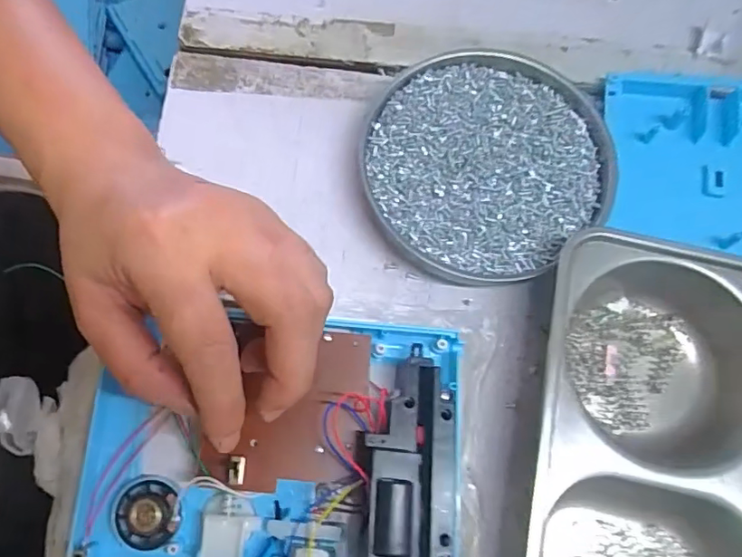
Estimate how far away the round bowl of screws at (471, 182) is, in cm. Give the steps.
Endpoints: (359, 168), (616, 168)
Real size ≈ 14.5 cm
Apparent size = 616 − 359 = 257 px
Focal length ≈ 540 px
Distance from the camera = focal length × real size ÷ apparent size = 540 × 14.5 ÷ 257 = 30.5 cm
